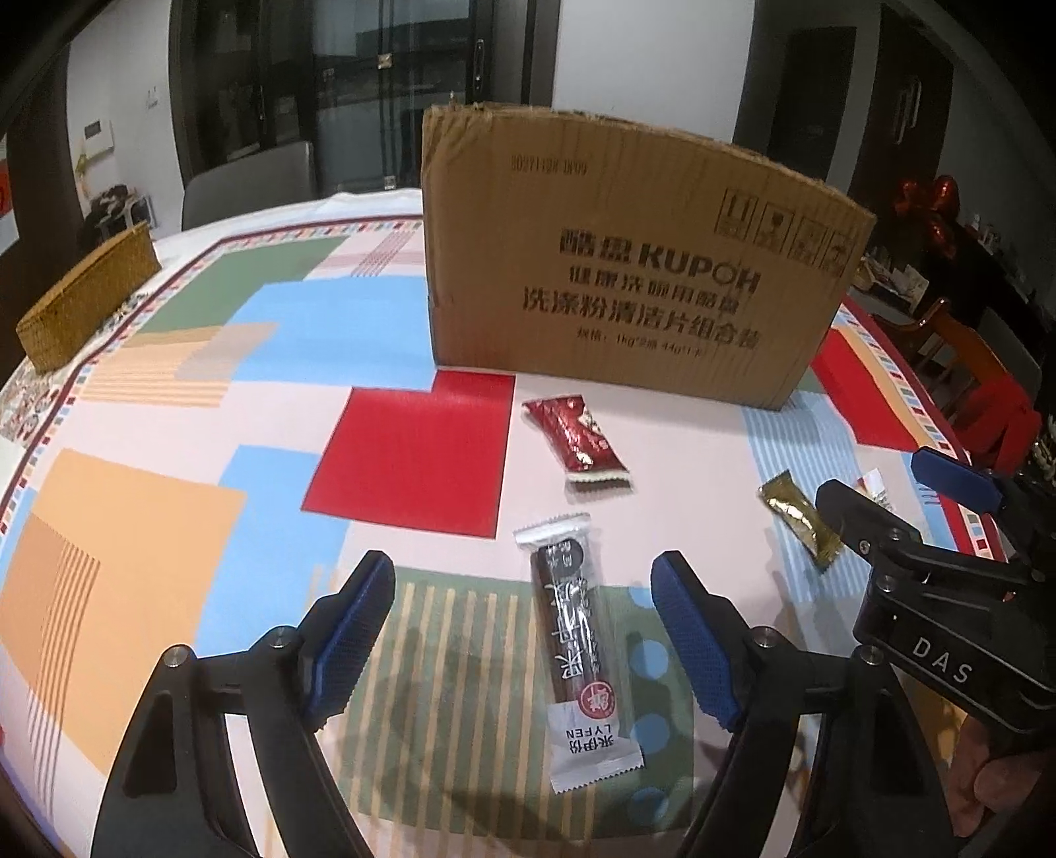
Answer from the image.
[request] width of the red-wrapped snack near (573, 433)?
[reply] roughly 2.3 cm
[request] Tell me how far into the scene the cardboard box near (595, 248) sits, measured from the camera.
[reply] roughly 17.0 cm
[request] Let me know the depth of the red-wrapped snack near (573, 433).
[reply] roughly 19.1 cm
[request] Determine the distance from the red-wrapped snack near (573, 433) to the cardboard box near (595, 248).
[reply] roughly 8.9 cm
